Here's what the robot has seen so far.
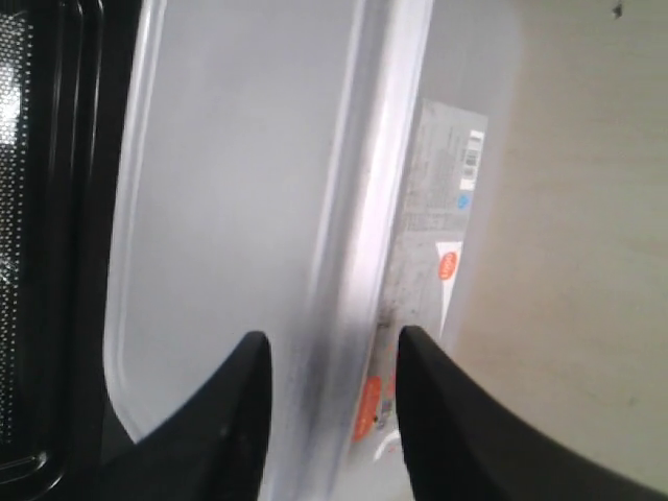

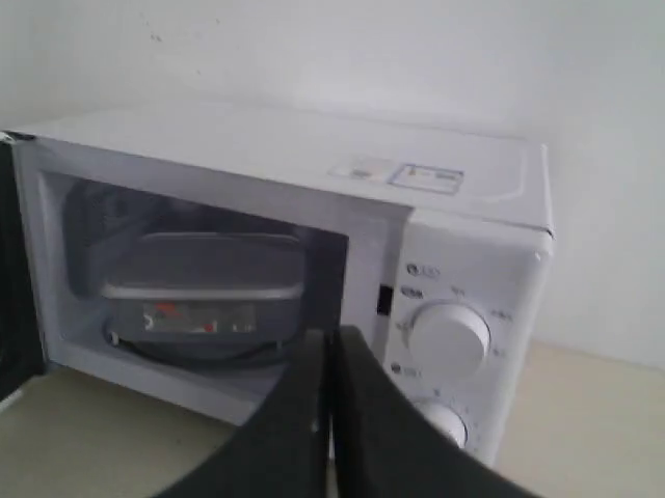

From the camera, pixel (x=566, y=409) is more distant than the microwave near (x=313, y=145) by 80 millimeters.
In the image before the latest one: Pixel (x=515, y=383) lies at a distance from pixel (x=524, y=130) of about 75 millimeters.
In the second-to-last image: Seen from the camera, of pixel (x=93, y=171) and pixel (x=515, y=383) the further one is pixel (x=93, y=171).
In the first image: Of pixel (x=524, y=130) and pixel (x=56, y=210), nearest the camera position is pixel (x=524, y=130).
